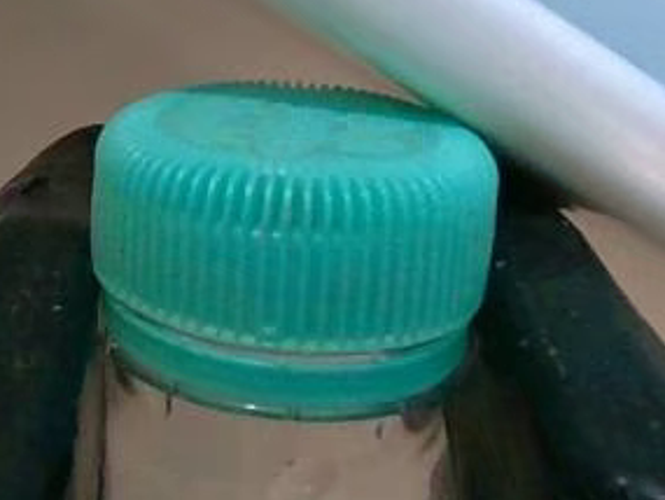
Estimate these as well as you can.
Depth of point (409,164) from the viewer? 6.5 cm
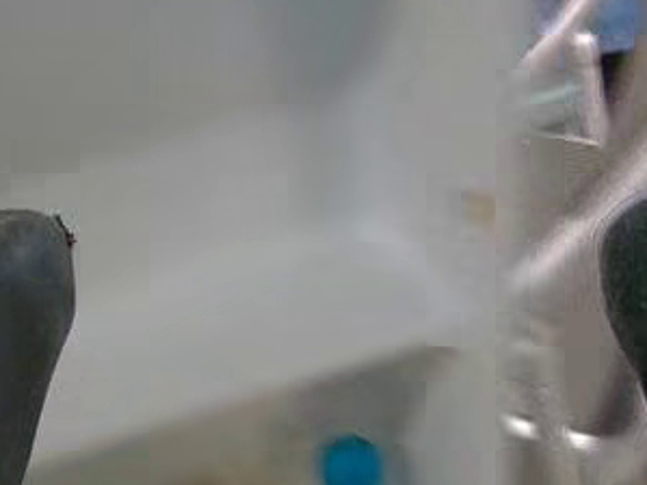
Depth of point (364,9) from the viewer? 29.9 cm
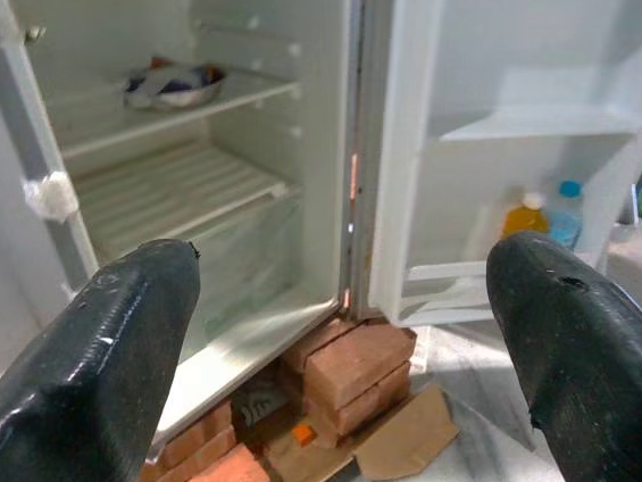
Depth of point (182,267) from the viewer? 8.8 cm
